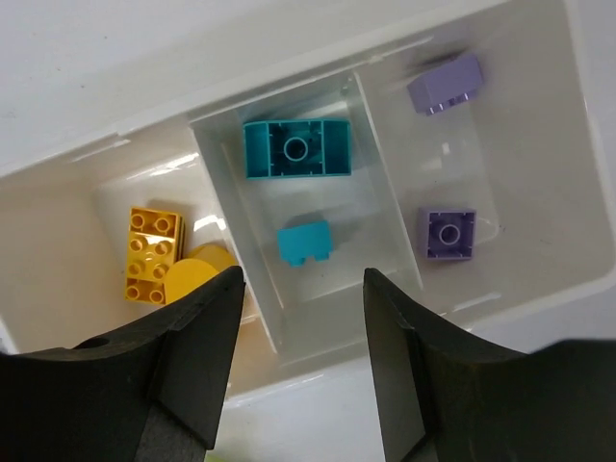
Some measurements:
1. From the camera's view, would pushing the teal plastic brick seen at (281,148) on its right side make it slide toward the purple brick seen at (452,84)?
Options: no | yes
no
2. Reading this image like a line of Arabic text, which would you reach first, the teal plastic brick seen at (281,148) or the purple brick seen at (452,84)?
Options: the teal plastic brick | the purple brick
the purple brick
